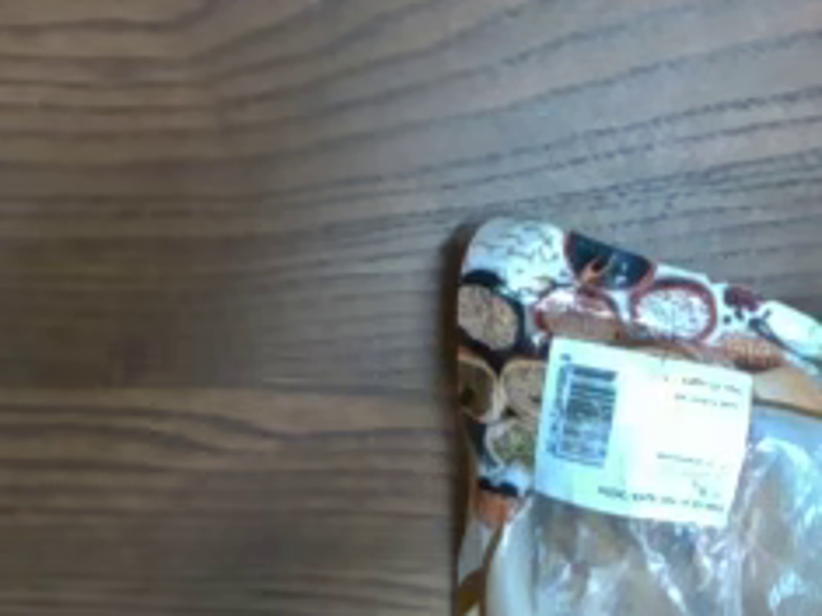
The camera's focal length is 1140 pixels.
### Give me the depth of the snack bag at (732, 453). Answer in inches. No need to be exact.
11 in.

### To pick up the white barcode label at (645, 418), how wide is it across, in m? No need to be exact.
Probably around 0.05 m.

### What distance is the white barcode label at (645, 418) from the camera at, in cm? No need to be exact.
Its depth is about 27 cm.

